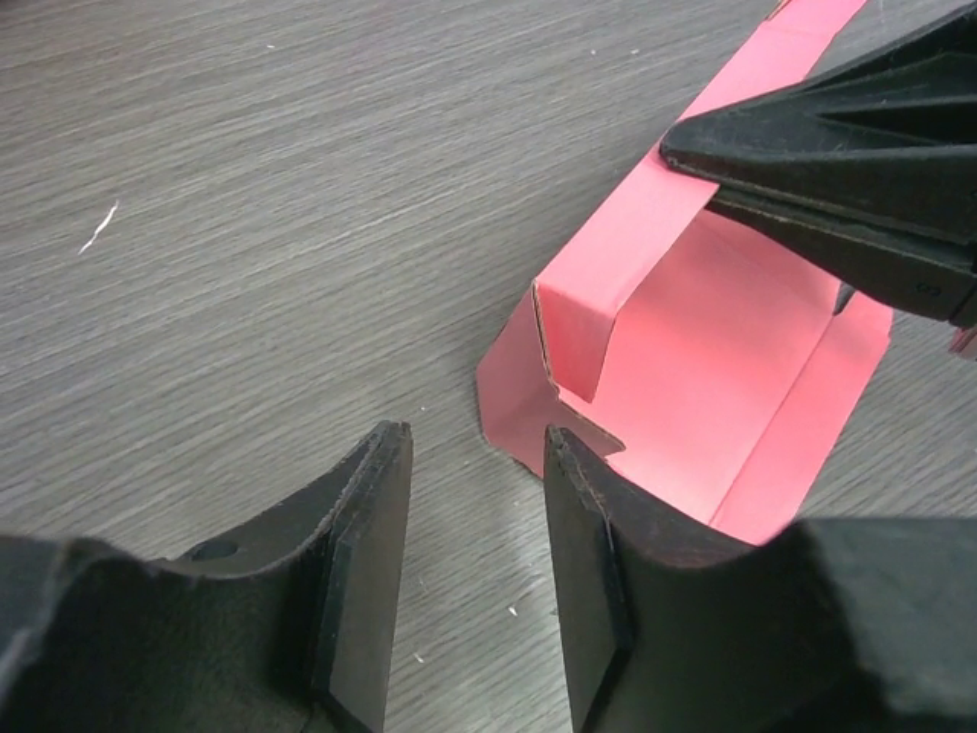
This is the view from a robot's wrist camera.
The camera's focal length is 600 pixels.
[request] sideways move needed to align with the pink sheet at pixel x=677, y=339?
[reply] 8.0 cm to the right
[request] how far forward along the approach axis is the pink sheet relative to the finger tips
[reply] about 8.2 cm
